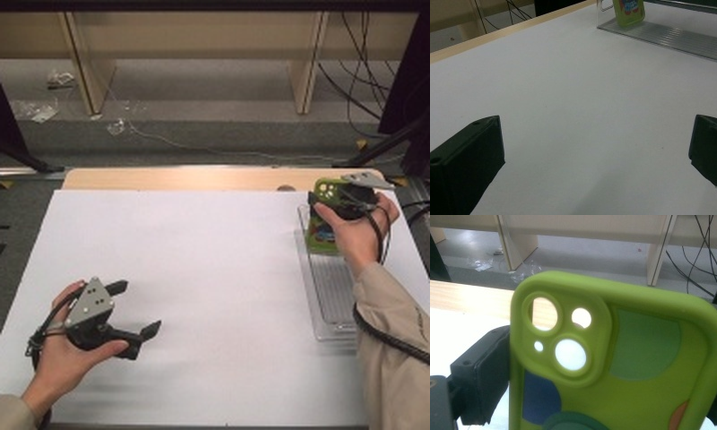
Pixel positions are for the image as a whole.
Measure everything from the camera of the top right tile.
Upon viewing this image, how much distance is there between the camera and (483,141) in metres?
0.077

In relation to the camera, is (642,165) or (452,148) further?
(642,165)

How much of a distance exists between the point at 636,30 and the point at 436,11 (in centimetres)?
149.5

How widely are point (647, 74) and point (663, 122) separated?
0.094 metres

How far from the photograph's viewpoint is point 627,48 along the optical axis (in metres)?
0.341

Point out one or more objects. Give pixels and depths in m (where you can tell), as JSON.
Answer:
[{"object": "clear tray", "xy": [681, 38]}, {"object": "phone case", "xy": [628, 11], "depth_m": 0.371}]

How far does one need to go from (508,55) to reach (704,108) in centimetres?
30.2

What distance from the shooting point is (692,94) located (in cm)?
24.7

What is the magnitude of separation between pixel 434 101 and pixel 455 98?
2.4cm

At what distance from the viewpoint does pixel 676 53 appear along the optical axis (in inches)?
12.85

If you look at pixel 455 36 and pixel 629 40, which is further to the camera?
pixel 455 36

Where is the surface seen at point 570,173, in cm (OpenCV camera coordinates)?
(-0.3, 5.9, 17.3)

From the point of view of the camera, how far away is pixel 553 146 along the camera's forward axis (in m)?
0.195

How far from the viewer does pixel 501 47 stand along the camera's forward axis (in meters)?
0.350

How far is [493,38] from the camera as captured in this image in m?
0.385

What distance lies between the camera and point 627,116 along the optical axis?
8.76 inches

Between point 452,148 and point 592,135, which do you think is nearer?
point 452,148

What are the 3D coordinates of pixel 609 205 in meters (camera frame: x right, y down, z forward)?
(0.029, 0.078, 0.152)
